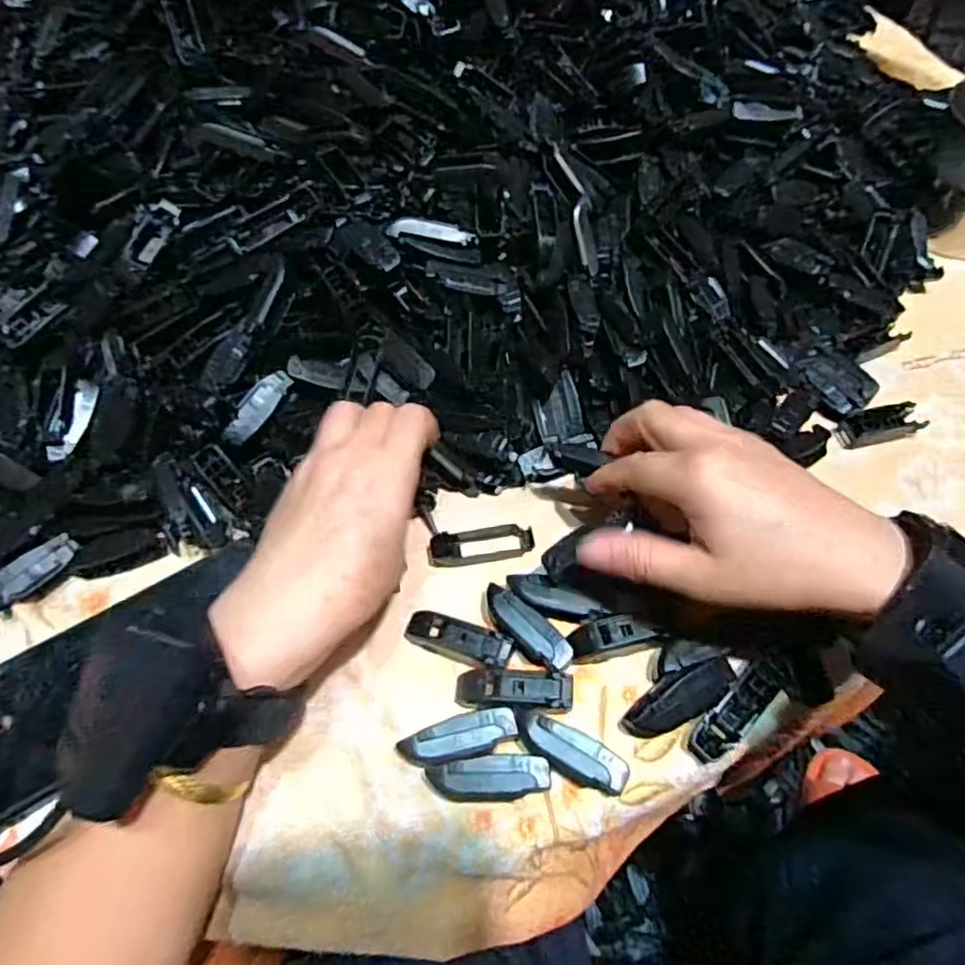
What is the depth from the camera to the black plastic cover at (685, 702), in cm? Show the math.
Opposite edges: (622, 728), (734, 669)
Real size across the view ≈ 6.0 cm
Size in pixels = √((734 − 622)² + (728 − 669)²) = 127 px
Focal length ≈ 650 px
Depth = focal length × real size ÷ size in pixels = 650 × 6.0 ÷ 127 = 30.7 cm
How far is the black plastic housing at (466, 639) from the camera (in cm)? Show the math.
Opposite edges: (409, 620), (508, 659)
Real size across the view ≈ 5.4 cm
Size in pixels = √((508 − 409)² + (659 − 620)²) = 106 px
Depth = focal length × real size ÷ size in pixels = 650 × 5.4 ÷ 106 = 33.1 cm
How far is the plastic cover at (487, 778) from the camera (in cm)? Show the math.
Opposite edges: (424, 777), (550, 773)
Real size across the view ≈ 5.7 cm
Size in pixels = √((550 − 424)² + (777 − 773)²) = 126 px
Depth = focal length × real size ÷ size in pixels = 650 × 5.7 ÷ 126 = 29.4 cm
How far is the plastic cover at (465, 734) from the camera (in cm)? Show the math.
Opposite edges: (399, 753), (515, 723)
Real size across the view ≈ 5.6 cm
Size in pixels = √((515 − 399)² + (753 − 723)²) = 120 px
Depth = focal length × real size ÷ size in pixels = 650 × 5.6 ÷ 120 = 30.3 cm
